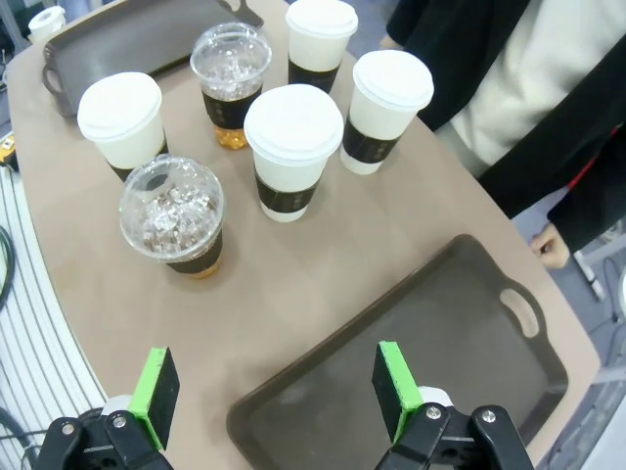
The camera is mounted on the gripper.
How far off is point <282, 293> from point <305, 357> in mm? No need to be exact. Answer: 85 millimeters.
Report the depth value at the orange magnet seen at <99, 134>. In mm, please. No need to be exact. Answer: Orange magnet not found.
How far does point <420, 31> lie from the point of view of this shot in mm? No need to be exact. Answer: 484 millimeters.
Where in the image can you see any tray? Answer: <421, 363>
